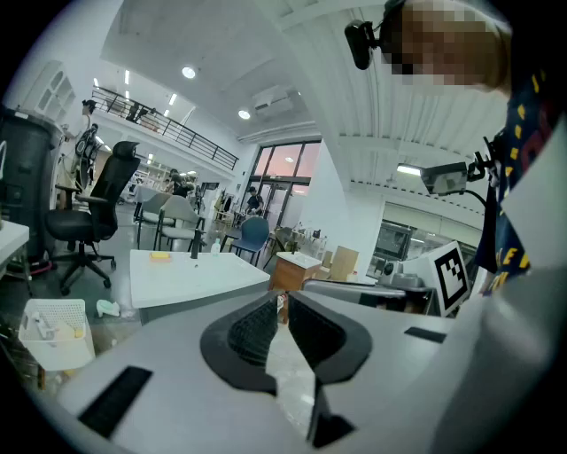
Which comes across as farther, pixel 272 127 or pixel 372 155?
pixel 272 127

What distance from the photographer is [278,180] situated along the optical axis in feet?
17.170

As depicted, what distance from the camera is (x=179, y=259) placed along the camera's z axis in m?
0.614

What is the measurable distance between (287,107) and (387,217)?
199.69 inches

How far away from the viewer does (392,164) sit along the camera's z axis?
2001 millimetres

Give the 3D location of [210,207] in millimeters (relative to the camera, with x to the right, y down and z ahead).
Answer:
(-3412, -875, 5897)

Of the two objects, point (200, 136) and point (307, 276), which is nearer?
point (307, 276)

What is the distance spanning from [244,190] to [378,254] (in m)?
5.788

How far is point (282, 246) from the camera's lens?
1.988 metres

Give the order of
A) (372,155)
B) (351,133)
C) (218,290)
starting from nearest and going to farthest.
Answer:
1. (218,290)
2. (351,133)
3. (372,155)

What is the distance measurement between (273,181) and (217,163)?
2856mm

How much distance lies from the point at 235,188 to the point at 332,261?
17.379 ft

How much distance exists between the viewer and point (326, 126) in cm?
159.9

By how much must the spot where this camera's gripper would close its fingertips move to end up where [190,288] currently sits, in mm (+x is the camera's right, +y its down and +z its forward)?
(-376, 204, 340)

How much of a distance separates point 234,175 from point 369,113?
627.3cm

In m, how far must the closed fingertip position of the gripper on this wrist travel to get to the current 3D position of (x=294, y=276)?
1.392

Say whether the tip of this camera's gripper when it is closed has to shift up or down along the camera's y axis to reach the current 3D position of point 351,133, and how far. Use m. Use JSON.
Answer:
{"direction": "up", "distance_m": 1.559}

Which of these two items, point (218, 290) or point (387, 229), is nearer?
point (218, 290)

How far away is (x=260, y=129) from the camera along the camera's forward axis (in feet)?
17.789

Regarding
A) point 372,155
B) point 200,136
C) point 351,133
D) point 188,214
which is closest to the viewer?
point 188,214

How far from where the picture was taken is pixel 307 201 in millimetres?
4100

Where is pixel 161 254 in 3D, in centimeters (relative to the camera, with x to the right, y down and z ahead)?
(-62.0, 14.8, 54.3)

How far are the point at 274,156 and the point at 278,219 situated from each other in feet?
9.689

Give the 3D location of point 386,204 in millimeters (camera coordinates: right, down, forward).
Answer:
(2839, -569, 3051)

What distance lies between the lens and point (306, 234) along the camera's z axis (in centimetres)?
342.4

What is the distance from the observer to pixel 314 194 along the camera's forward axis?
4028 millimetres

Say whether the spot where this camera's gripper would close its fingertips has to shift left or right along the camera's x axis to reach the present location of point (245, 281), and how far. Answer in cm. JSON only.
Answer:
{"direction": "left", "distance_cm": 19.9}
